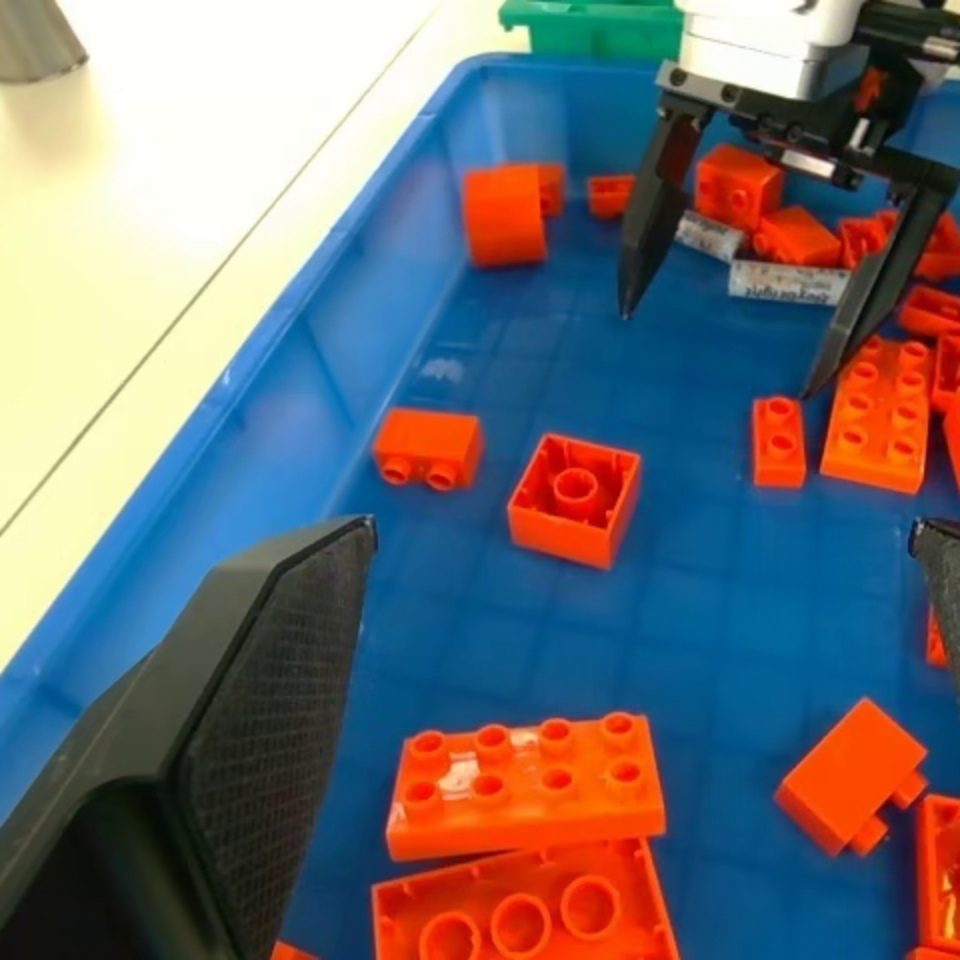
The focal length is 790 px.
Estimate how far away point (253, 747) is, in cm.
6.5
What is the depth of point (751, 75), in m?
0.20
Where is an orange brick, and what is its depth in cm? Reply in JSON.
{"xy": [553, 785], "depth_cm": 17.4}
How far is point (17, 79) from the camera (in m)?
0.47
